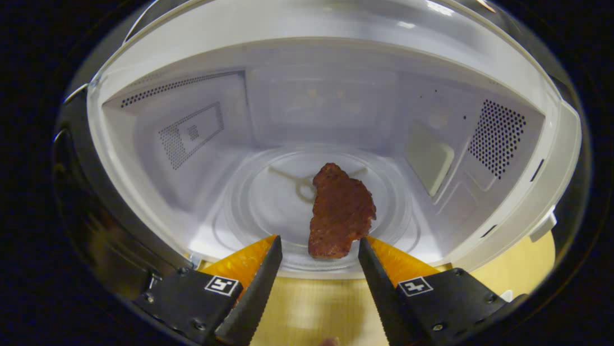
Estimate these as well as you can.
- depth check: the spot at pixel (225, 180) vs the spot at pixel (195, 134), which is farther
Format: JSON
- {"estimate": "spot at pixel (225, 180)"}
- Please report how much more distance separates the camera from the spot at pixel (264, 126) than from the spot at pixel (274, 245). Report lengths in centimeters. No need to be exact. Format: JSON
- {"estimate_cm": 21}
- What's the depth to the spot at pixel (257, 151) (centimeters)? No need to be exact. Format: JSON
- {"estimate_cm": 32}
- When you look at this picture and think about how far things are from the camera, which would you say is nearer, the spot at pixel (275, 128) or the spot at pixel (387, 248)? Format: JSON
- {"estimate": "spot at pixel (387, 248)"}
